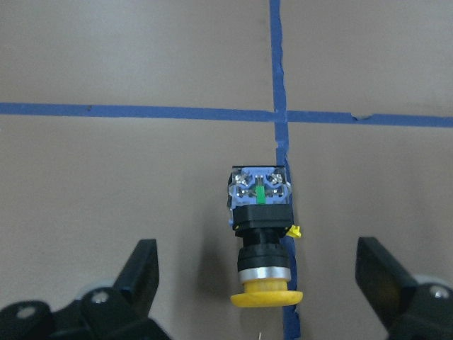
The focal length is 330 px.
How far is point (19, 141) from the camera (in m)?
0.226
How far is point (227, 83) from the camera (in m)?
0.254
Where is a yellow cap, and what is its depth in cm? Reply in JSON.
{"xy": [265, 292], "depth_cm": 17.1}
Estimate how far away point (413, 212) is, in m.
0.223
